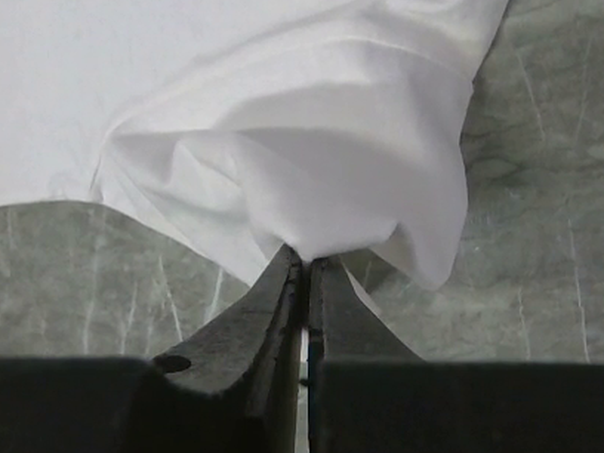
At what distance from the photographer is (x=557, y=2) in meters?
0.20

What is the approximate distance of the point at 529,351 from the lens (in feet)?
0.80

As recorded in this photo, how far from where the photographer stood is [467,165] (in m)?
0.23

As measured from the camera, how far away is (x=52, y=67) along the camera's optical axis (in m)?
0.32

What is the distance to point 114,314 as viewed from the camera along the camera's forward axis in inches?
13.82

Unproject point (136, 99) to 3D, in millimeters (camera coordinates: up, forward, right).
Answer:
(65, 297, -84)

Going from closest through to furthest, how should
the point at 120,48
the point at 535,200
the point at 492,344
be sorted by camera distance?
the point at 535,200
the point at 492,344
the point at 120,48

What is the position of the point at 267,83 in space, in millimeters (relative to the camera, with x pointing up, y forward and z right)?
(60, 242, -14)

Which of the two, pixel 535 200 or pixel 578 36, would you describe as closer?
pixel 578 36

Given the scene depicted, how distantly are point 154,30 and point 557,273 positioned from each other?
0.701 ft

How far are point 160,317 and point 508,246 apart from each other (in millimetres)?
195

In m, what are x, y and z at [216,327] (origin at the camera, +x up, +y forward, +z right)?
(-0.016, 0.093, -0.013)

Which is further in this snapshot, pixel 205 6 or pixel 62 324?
pixel 62 324

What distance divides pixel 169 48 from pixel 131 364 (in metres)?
0.27

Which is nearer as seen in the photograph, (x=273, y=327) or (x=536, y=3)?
(x=273, y=327)

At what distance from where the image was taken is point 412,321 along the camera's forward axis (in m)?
0.26

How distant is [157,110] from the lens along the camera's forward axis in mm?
287

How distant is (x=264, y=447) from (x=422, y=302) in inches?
8.03

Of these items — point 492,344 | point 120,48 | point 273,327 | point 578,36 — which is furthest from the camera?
point 120,48

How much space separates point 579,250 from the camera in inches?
8.75

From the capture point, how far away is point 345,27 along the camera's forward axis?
0.22 m

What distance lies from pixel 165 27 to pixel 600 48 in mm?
192

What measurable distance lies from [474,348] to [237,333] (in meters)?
0.19
